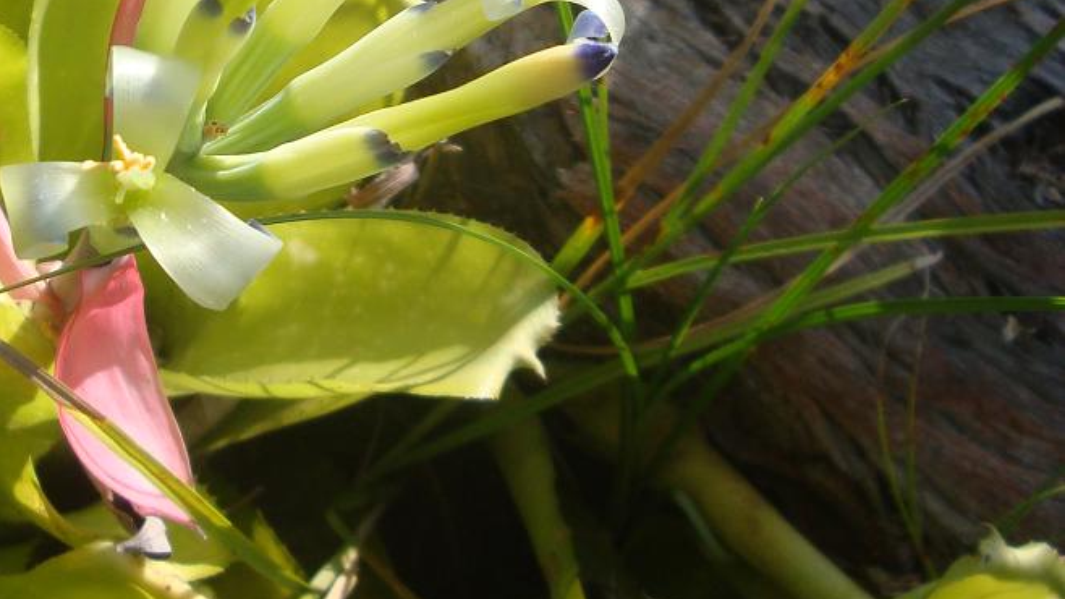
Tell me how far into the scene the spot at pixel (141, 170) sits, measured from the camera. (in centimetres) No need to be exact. 38
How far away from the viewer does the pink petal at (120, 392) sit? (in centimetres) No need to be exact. 40
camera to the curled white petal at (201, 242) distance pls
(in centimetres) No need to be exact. 38
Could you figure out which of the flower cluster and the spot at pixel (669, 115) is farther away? spot at pixel (669, 115)
